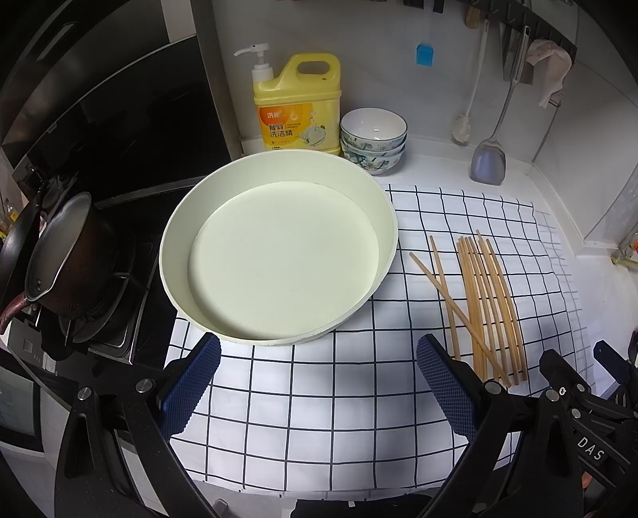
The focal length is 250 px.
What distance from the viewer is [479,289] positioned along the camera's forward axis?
0.301 metres

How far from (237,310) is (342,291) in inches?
4.95

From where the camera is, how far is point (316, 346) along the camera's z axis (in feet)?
0.896

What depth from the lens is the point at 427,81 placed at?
0.332 m

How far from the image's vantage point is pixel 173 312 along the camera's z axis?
297 mm

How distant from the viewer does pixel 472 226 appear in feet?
1.182

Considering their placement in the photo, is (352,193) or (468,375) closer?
(468,375)

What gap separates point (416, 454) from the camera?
0.195 metres

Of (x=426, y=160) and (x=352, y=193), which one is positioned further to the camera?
(x=426, y=160)

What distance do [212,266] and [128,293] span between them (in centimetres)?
14.4

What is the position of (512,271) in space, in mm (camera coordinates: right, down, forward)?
(320, 7, 313)

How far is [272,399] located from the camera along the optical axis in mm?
240

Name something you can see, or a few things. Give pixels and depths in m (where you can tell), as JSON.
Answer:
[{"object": "dish soap bottle", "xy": [297, 106], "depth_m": 0.322}, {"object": "gas stove", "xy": [111, 321], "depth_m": 0.262}, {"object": "pot", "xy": [68, 255]}]

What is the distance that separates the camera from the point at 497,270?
316 mm

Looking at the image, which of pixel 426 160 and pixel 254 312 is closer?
pixel 254 312

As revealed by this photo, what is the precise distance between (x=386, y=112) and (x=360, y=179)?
188 mm

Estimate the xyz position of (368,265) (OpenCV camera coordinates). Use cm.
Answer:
(6.2, -0.2, 30.2)

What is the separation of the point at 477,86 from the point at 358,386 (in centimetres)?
56.6
